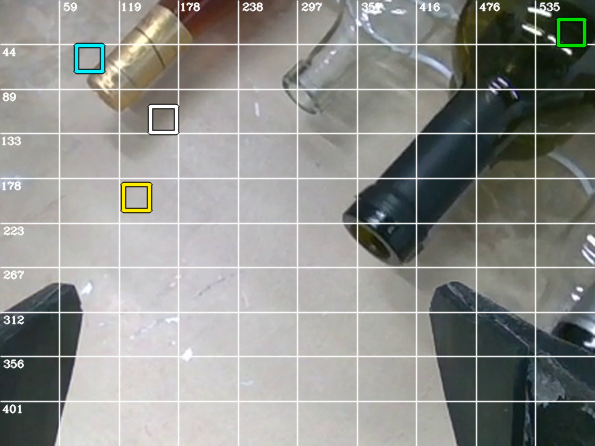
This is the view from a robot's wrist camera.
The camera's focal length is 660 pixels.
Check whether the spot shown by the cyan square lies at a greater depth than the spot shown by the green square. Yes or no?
yes
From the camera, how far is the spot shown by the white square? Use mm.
414 millimeters
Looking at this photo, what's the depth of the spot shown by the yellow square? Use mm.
399 millimeters
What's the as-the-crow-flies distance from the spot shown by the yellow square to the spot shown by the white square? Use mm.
54 millimeters
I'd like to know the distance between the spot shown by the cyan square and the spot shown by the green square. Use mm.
299 millimeters
